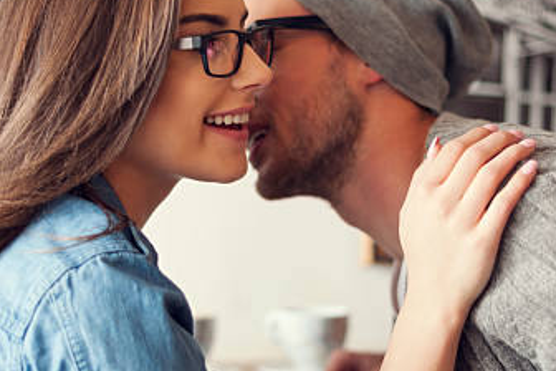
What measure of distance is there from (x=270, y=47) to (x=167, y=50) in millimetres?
343

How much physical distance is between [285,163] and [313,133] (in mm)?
60

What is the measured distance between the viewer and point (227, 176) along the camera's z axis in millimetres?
1048

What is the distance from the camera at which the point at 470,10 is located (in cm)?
135

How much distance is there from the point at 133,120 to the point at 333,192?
1.53ft

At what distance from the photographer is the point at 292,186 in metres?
1.36

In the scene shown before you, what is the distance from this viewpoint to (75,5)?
37.2 inches

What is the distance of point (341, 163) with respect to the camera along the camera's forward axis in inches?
51.8

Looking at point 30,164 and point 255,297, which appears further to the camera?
point 255,297

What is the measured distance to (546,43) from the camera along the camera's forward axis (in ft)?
6.39

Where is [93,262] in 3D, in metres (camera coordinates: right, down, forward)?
(-0.17, 0.07, 0.84)

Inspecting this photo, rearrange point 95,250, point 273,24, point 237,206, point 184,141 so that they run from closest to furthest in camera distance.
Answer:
point 95,250, point 184,141, point 273,24, point 237,206

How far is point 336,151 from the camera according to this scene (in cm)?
131

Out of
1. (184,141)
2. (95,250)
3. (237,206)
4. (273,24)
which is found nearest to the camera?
(95,250)

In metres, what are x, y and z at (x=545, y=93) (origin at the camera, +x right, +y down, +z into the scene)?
(0.56, -0.19, 1.96)

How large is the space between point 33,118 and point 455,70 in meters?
0.69

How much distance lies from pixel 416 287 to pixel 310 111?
1.51 ft

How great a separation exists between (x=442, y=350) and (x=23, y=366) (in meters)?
0.38

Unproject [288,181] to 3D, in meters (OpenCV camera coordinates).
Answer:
(0.02, -0.01, 1.35)

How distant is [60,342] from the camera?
2.66ft

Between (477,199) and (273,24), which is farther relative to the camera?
(273,24)

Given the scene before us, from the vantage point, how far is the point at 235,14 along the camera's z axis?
3.44 ft

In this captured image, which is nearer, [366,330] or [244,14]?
[244,14]
